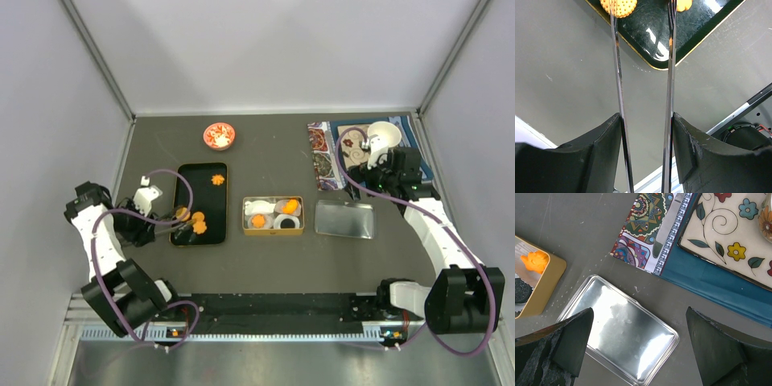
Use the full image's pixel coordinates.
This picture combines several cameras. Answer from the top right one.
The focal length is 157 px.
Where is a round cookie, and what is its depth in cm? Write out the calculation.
Location: (623, 5)
Edges: (603, 9), (634, 9)
Size in the image = 634 - 603 = 31 px
Actual size ~ 3.9 cm
Distance from the camera = focal length * actual size / size in the image = 157 * 3.9 / 31 = 19.8 cm
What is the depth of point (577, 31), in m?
0.222
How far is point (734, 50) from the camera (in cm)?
23.9
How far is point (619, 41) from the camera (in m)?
0.229
